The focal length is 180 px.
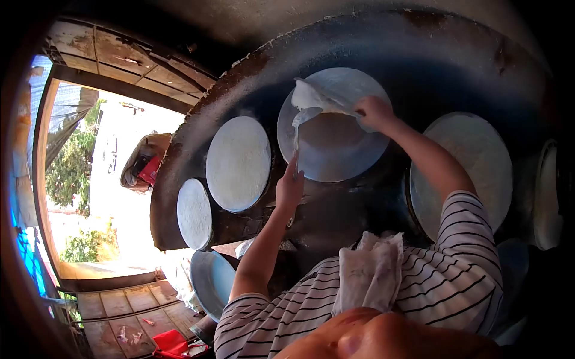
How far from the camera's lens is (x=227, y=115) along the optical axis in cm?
85.5

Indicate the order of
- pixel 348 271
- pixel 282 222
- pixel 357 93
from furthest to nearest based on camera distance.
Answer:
pixel 357 93, pixel 282 222, pixel 348 271

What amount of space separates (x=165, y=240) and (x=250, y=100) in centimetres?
113.5

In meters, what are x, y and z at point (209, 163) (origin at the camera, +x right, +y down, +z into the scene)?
(-0.370, -0.045, 0.780)

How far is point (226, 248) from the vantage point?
190.6 cm

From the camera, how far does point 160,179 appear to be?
2.942 ft

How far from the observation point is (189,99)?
146.9cm

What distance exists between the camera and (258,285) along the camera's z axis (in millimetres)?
353

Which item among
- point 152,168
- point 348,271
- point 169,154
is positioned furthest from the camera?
point 152,168

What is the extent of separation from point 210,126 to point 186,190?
369mm

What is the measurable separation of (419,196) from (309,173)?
12.76 inches

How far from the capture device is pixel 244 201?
25.48 inches

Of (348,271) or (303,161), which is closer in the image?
(348,271)

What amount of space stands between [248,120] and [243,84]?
17.5 centimetres

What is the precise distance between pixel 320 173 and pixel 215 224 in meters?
0.54

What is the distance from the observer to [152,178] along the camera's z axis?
5.016 feet

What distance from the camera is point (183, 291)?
6.437 feet

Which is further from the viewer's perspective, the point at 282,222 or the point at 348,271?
the point at 282,222

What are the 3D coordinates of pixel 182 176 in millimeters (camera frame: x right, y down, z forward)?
(-713, 20, 1069)

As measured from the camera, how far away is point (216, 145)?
0.76 m

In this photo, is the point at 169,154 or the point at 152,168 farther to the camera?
the point at 152,168

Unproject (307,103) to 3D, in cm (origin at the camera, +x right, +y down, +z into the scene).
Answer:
(5.4, -22.2, 55.1)

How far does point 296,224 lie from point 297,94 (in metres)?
1.08
